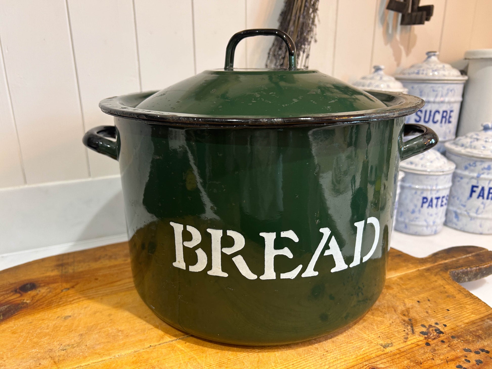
### I'd like to know the width of the blue and white enamel canister near (435, 95). Roughly is fine.
roughly 109 millimetres

### depth from camera for the blue and white enamel canister near (435, 95)
Roughly is fine.
Around 937 millimetres.

### What is the longest dimension of the domed enamel lid near (259, 98)? Roughly is fine.
It measures roughly 321 millimetres.

